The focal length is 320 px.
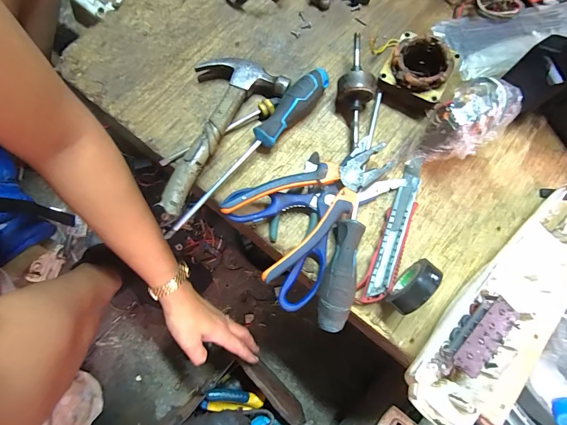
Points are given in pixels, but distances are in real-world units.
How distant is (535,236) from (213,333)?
40.7 cm

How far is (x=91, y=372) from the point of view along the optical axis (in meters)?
0.600

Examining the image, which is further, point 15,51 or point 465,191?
point 465,191

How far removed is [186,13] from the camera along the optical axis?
427 mm

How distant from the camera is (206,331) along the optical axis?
1.426 feet

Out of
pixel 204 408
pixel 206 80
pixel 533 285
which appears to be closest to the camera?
pixel 533 285

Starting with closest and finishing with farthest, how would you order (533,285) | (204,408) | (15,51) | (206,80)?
(15,51)
(533,285)
(206,80)
(204,408)

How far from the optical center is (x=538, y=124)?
40.1 cm

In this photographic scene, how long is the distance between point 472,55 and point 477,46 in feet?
0.049

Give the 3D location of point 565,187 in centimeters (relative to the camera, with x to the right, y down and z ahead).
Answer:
(31.9, -2.9, 36.7)

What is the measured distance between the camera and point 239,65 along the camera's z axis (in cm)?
38.6

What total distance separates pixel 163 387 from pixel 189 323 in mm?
275

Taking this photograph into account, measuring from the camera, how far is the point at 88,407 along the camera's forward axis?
565 millimetres

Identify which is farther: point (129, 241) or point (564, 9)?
point (564, 9)

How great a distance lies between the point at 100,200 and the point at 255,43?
27.0 cm

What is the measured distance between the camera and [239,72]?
38.4 cm

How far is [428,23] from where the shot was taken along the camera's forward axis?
1.426 feet

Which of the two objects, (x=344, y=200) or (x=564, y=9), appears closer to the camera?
(x=344, y=200)

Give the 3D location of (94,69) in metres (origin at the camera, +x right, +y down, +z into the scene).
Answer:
(-0.234, -0.178, 0.403)

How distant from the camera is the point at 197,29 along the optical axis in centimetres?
42.3

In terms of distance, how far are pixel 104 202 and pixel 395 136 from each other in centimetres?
33.9

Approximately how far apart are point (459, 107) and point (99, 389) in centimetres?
71.6

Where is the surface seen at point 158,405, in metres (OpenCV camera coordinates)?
(-0.230, 0.356, 0.599)
